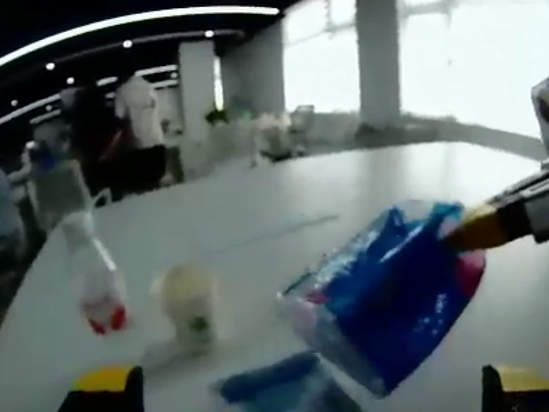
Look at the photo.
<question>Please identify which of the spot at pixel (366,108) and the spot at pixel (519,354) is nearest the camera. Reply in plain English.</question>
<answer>I'd say the spot at pixel (519,354).</answer>
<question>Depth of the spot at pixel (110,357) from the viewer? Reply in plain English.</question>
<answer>Estimated at 0.27m.</answer>
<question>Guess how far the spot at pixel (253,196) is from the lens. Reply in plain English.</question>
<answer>The spot at pixel (253,196) sits about 0.78m away.</answer>
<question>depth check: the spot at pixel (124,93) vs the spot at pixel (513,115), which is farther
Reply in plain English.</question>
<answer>The spot at pixel (124,93) sits farther back.</answer>
